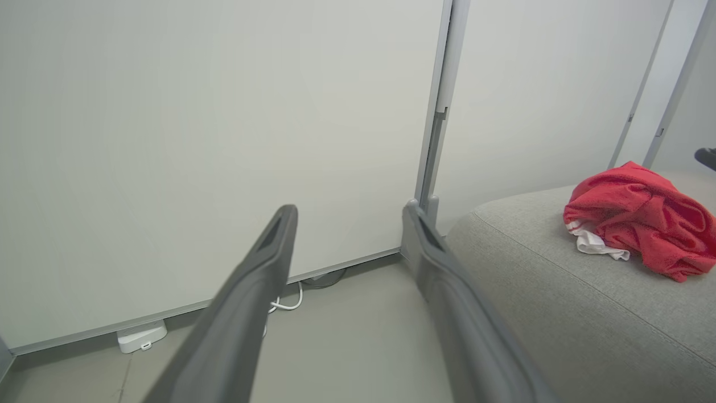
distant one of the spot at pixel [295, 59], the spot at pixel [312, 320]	the spot at pixel [312, 320]
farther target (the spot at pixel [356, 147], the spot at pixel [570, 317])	the spot at pixel [356, 147]
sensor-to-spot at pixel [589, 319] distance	0.354 m
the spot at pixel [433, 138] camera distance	0.772 m
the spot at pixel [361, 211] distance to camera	0.753 m
